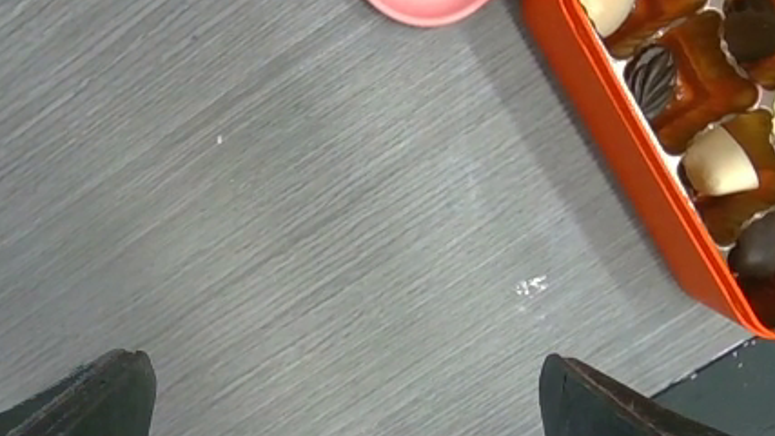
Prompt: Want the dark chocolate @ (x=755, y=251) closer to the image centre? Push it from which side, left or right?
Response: right

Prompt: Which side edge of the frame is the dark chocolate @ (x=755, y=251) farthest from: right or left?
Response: left

